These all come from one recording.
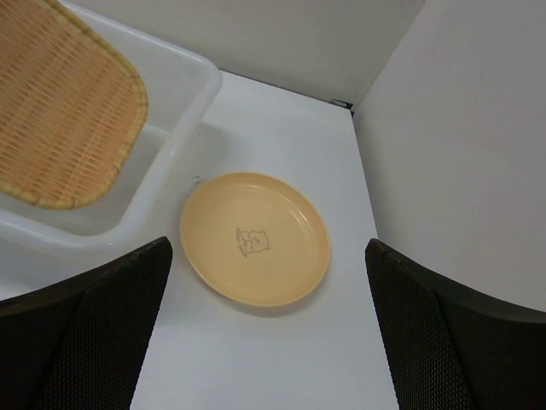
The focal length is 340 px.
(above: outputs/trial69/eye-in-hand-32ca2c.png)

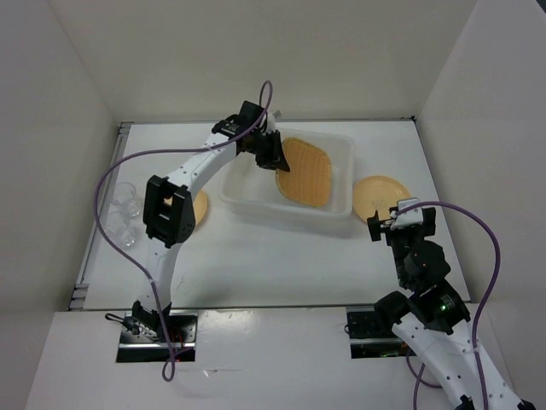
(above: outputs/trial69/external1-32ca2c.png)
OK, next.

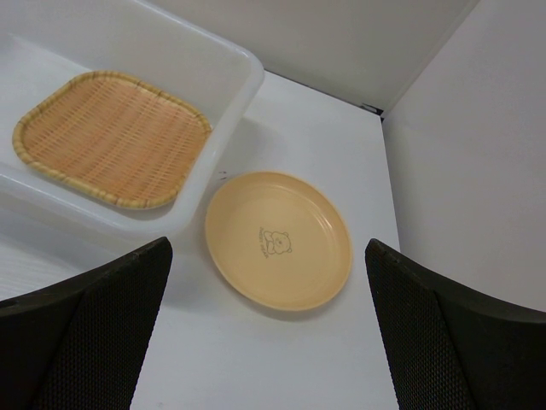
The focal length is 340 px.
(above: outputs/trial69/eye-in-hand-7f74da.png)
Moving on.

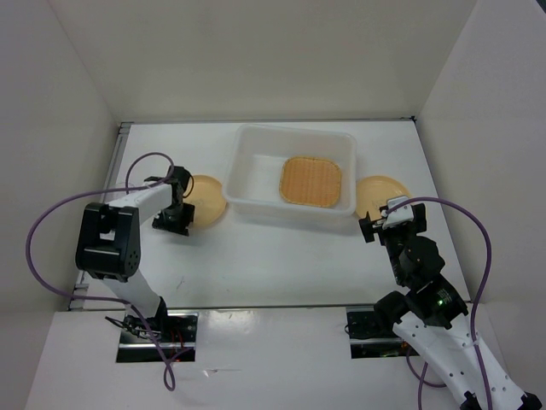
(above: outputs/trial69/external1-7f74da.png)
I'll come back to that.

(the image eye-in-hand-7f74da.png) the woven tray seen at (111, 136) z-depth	17 in
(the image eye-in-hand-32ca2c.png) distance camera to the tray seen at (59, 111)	13 in
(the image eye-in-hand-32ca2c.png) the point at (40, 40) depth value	13 in
